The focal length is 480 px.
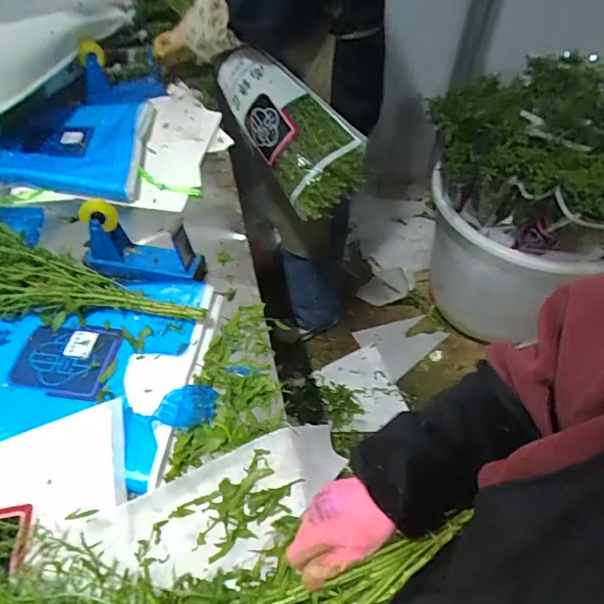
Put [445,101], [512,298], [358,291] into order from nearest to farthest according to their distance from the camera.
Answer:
[445,101] → [512,298] → [358,291]

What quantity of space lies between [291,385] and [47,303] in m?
0.990

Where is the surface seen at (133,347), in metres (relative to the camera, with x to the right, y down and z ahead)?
(-0.257, 0.069, 0.726)

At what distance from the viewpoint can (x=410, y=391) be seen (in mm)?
1616

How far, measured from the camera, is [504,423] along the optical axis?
0.411 m

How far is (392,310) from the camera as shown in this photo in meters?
1.891

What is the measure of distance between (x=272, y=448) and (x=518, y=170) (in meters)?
0.885

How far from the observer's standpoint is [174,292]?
790 mm

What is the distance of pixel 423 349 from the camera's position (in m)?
1.724

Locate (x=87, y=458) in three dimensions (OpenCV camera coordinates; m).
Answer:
(-0.272, 0.199, 0.602)

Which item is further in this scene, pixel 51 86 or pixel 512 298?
pixel 512 298

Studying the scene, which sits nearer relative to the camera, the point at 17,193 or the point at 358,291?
the point at 17,193

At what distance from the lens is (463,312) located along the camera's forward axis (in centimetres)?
168.3

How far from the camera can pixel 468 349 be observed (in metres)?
1.770

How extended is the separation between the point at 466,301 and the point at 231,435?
118.4 cm

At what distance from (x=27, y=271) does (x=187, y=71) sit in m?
0.779

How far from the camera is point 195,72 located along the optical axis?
48.93 inches

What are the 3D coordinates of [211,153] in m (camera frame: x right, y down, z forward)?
(-0.208, -0.341, 1.093)

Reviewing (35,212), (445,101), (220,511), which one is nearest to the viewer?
(220,511)

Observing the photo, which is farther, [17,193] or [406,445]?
[17,193]

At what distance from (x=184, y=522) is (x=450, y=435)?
0.346 m

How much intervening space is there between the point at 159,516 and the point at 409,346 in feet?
4.185

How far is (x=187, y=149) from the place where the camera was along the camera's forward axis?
1.077 meters
